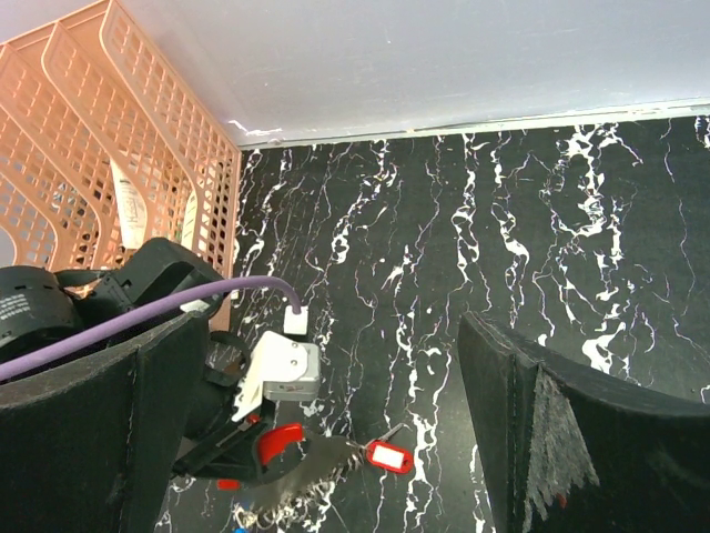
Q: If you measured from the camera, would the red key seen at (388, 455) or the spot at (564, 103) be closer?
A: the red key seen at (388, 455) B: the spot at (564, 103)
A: A: the red key seen at (388, 455)
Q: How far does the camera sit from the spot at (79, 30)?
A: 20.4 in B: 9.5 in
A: A: 20.4 in
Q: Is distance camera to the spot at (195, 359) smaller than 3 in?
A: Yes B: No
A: B: No
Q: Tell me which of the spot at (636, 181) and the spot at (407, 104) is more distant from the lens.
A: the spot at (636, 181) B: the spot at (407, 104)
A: B: the spot at (407, 104)
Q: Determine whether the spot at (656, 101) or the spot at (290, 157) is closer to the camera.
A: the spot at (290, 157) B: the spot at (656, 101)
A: B: the spot at (656, 101)
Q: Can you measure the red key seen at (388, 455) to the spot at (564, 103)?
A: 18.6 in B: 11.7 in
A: A: 18.6 in
